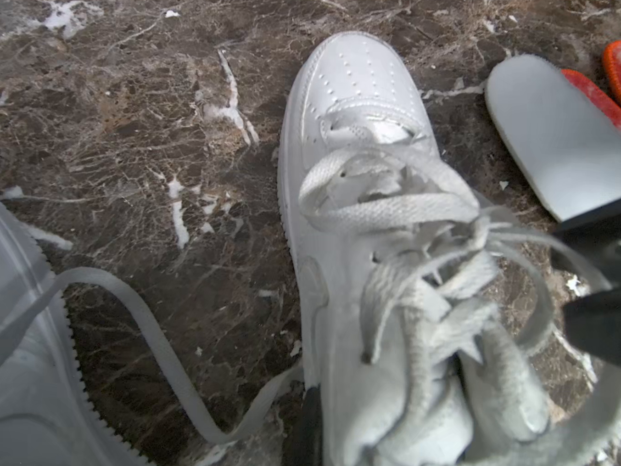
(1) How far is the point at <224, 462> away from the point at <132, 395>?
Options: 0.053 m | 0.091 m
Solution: 0.053 m
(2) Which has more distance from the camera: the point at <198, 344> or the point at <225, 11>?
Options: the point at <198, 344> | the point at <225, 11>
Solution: the point at <225, 11>
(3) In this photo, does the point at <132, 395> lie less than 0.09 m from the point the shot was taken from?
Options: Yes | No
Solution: No
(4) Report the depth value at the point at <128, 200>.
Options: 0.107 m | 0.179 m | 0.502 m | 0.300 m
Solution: 0.179 m
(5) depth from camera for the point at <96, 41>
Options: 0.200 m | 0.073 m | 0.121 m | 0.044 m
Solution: 0.200 m
